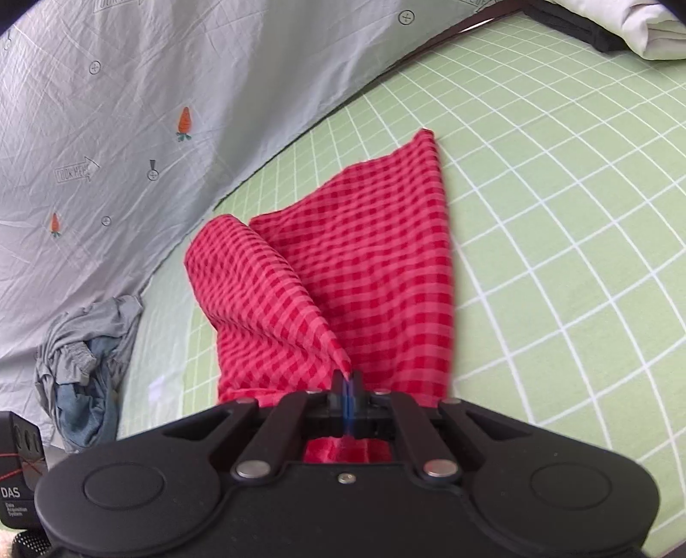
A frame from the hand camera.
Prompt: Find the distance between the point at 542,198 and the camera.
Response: That's 199 mm.

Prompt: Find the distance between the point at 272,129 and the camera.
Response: That's 519 mm.

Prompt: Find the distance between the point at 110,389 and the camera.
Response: That's 503 mm.

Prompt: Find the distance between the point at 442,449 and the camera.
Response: That's 62 mm.

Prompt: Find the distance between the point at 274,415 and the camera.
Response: That's 79 mm.

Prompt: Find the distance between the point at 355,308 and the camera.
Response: That's 247 mm.

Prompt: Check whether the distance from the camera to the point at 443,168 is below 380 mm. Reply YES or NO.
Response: YES

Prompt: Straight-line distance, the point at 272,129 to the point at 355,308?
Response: Close to 445 mm.

